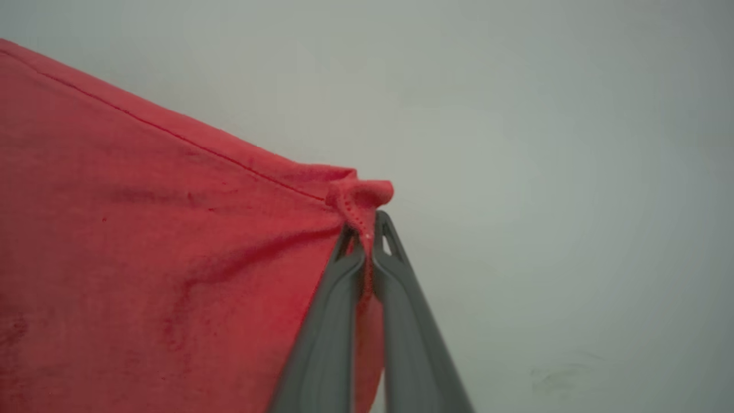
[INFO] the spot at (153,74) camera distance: 320 millimetres
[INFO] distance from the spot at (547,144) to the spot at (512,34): 118 millimetres
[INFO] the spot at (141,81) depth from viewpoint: 323 millimetres
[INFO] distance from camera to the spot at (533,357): 366 millimetres
